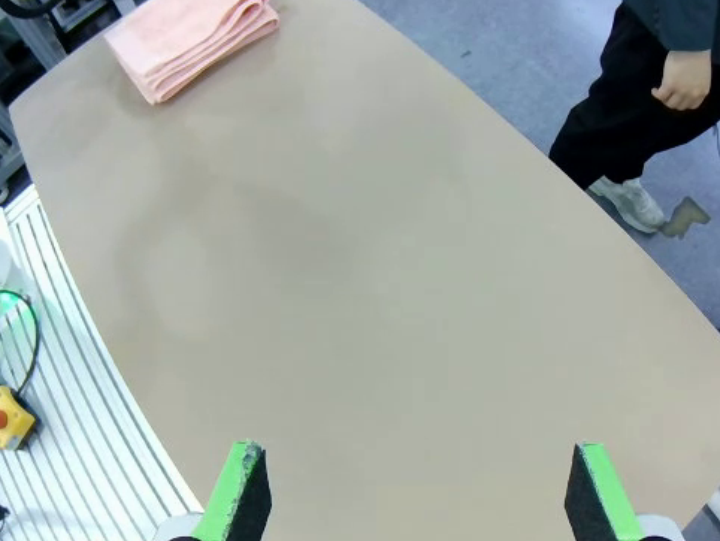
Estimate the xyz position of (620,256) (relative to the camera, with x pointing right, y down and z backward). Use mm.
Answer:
(316, -21, -607)

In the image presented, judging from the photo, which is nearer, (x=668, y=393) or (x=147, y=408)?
(x=668, y=393)

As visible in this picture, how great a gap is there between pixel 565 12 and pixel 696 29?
1.486 metres

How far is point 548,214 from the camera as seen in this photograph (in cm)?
63.9

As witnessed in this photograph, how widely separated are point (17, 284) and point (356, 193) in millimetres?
676

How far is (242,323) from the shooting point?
2.069 feet

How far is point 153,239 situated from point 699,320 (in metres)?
0.706

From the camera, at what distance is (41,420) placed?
774 millimetres

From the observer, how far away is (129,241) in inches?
27.46

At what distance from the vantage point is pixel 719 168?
1.622 metres

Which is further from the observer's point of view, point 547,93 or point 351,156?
point 547,93

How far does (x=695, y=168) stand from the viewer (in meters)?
1.633

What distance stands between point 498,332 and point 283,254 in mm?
273

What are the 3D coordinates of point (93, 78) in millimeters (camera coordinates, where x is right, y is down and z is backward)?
(-475, -343, -841)

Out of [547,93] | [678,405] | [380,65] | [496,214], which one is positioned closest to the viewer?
[678,405]

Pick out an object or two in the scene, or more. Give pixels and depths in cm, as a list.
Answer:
- towel [191,29]: 77.3 cm

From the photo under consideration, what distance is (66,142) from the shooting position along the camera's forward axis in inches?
31.14

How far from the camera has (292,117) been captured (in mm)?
741
